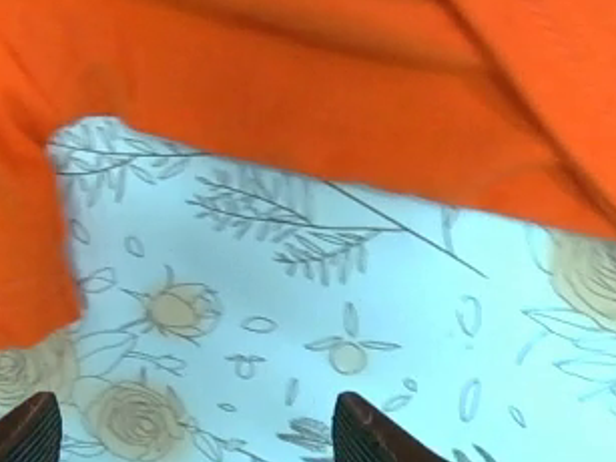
Find the depth of pixel x=147, y=432. Roughly is fine. Answer: 223 mm
Looking from the camera, how much further away is pixel x=556, y=450 than pixel x=510, y=47? Roughly is fine. Answer: 45 mm
Pixel x=484, y=350 is how far from the camera? Roughly is fine. Answer: 213 mm
